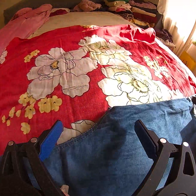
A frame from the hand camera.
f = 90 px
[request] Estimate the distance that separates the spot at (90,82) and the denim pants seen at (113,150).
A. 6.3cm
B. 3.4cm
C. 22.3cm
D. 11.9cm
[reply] D. 11.9cm
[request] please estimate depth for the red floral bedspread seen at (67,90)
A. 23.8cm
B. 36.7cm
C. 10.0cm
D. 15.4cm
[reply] D. 15.4cm
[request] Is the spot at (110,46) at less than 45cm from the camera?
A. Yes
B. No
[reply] A. Yes
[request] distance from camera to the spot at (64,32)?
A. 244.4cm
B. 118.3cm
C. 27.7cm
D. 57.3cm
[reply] C. 27.7cm
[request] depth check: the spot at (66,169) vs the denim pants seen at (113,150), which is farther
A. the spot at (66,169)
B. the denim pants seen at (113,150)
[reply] B. the denim pants seen at (113,150)
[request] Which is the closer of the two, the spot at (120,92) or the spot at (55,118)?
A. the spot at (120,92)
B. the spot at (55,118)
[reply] B. the spot at (55,118)
